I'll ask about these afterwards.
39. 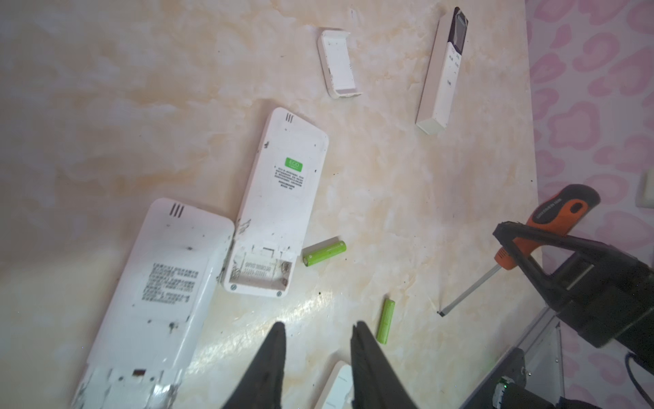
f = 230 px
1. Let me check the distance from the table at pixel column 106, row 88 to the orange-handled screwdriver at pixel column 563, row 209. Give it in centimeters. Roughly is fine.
Around 38 centimetres.
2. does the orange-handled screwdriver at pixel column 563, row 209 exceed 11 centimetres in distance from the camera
Yes.
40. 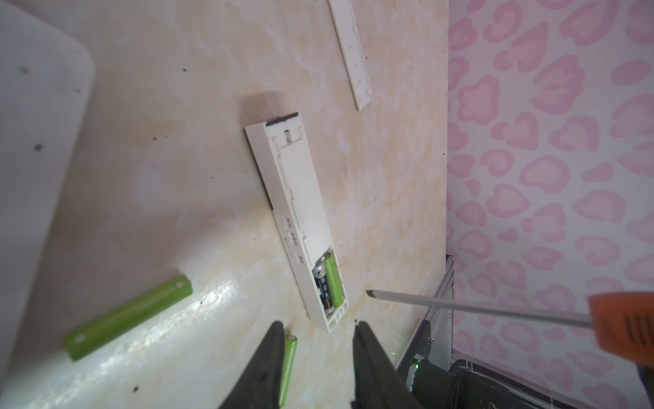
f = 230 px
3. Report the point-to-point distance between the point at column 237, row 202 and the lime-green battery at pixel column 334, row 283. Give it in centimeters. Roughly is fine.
It's about 9 centimetres.
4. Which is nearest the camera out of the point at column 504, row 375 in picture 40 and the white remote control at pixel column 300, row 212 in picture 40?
The white remote control at pixel column 300, row 212 in picture 40 is the nearer one.
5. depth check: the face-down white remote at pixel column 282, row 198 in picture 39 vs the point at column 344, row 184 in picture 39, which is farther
the point at column 344, row 184 in picture 39
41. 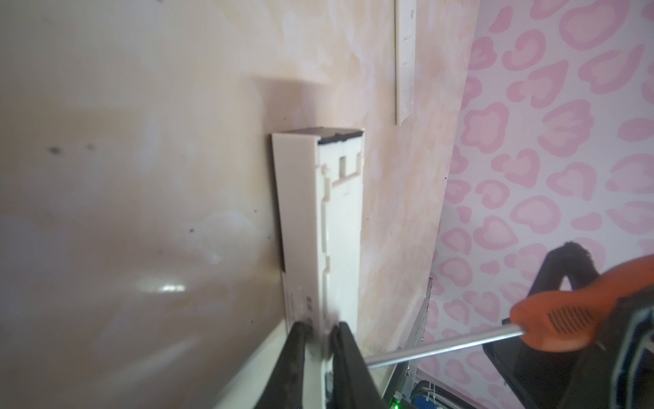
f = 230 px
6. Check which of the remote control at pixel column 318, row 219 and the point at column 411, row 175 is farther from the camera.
The point at column 411, row 175 is more distant.
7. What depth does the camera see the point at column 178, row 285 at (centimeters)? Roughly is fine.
About 6 centimetres.
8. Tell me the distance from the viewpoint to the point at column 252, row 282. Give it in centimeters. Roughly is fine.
Depth: 8 centimetres.
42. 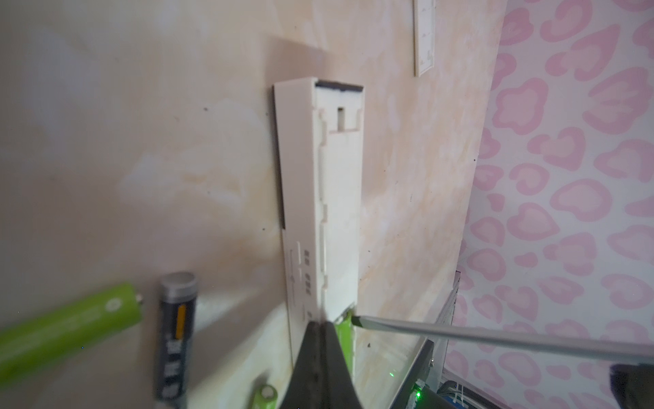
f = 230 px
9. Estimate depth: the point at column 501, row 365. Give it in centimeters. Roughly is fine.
Depth: 54 centimetres.
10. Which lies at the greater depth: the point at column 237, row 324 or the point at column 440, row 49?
Farther: the point at column 440, row 49
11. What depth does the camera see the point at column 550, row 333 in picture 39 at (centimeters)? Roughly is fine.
Maybe 51 centimetres.
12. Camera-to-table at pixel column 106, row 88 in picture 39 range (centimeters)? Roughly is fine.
Around 14 centimetres.
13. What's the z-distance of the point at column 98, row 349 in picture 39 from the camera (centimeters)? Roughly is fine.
Approximately 13 centimetres.
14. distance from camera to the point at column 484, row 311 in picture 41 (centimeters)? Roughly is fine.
Maybe 54 centimetres.
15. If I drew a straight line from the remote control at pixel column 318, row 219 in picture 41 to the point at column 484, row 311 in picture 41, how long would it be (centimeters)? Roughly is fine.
approx 65 centimetres
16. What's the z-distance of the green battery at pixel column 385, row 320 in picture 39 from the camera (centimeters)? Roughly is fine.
Around 25 centimetres.
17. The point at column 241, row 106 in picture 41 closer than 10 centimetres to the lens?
Yes.
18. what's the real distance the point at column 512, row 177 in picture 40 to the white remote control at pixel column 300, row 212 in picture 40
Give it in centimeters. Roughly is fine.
Best guess: 55 centimetres.
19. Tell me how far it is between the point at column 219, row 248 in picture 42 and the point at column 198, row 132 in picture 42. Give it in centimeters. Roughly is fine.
That's roughly 4 centimetres.
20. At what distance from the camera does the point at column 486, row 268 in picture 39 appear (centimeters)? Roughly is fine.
Roughly 38 centimetres.
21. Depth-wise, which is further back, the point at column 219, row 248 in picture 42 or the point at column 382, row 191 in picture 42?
The more distant is the point at column 382, row 191 in picture 42.
